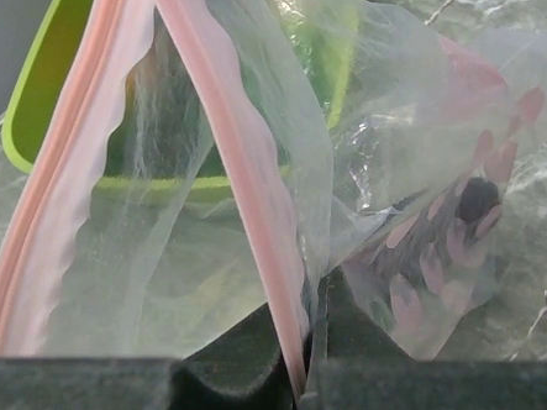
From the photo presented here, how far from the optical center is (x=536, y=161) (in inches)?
16.35

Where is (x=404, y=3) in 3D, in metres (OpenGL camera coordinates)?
(0.132, 0.204, -0.526)

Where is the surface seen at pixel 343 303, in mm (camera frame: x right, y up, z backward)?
(14, -20, -108)

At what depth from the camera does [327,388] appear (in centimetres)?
3.3

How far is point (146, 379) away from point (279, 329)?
0.180 ft

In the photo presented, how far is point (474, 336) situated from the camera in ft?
1.198

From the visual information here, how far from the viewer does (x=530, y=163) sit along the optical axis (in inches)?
16.34

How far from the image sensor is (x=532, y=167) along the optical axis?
0.413 metres

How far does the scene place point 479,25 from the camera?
1.616 ft

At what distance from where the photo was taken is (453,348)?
1.197 feet

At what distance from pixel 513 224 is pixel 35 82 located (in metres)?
0.413

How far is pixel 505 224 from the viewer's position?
0.397 metres

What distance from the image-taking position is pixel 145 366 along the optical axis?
3.5 cm

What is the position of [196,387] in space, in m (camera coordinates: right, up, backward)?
(-0.005, -0.013, -0.040)
